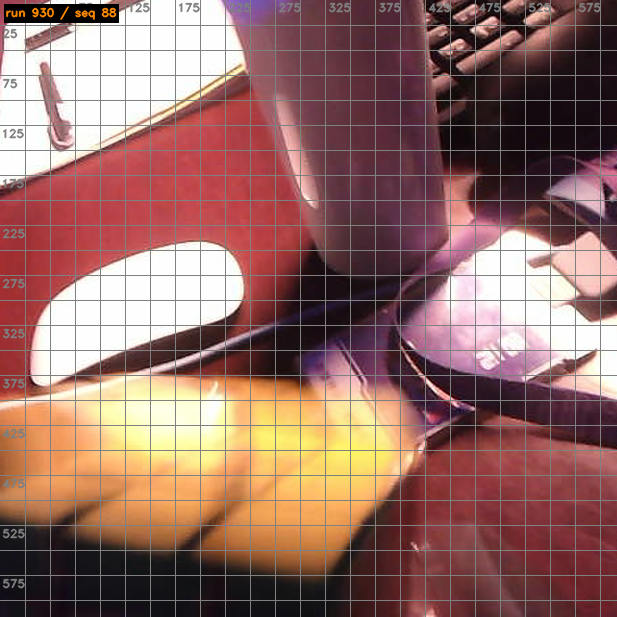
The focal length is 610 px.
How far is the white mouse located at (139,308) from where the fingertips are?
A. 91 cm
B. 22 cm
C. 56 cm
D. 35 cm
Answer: B
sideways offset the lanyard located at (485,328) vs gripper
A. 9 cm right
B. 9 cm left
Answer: A
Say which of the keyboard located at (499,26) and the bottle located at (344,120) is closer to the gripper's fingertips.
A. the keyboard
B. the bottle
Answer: B
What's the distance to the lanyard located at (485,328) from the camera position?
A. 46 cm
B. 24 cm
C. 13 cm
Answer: B
